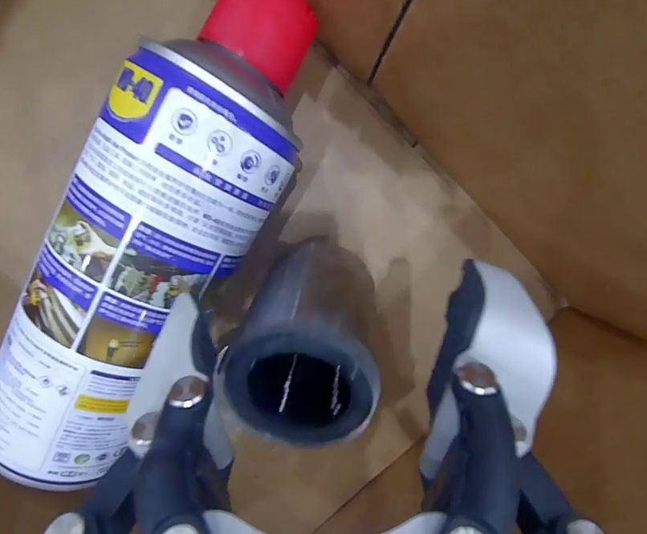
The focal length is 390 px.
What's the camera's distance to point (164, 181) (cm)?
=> approx. 11.3 centimeters
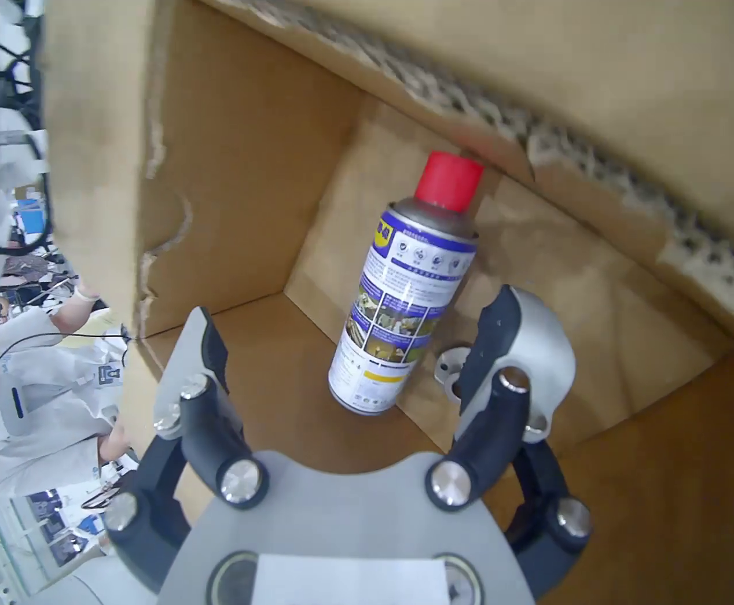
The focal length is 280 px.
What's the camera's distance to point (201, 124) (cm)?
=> approx. 13.2 centimeters
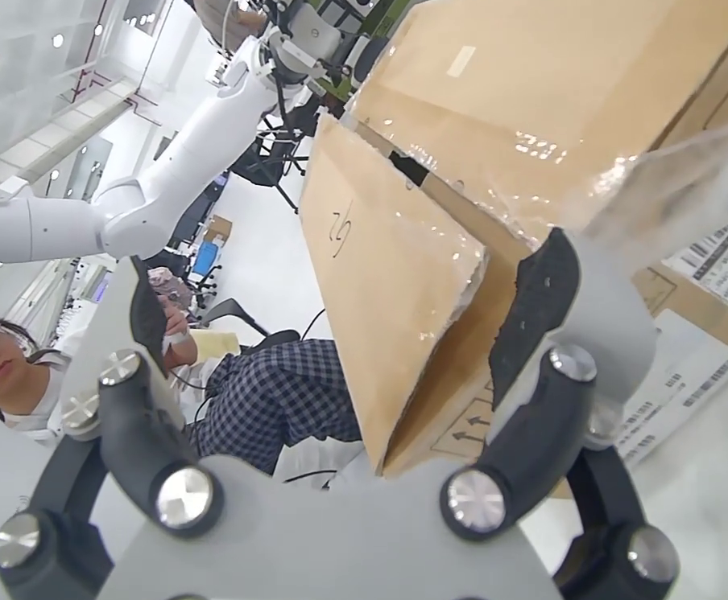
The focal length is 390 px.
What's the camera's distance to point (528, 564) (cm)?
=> approx. 5.7 centimeters
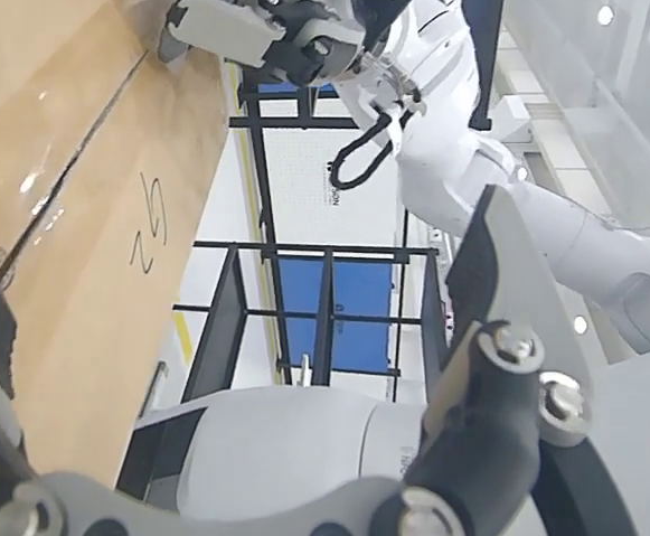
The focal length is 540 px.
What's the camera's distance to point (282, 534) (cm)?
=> approx. 6.7 centimeters
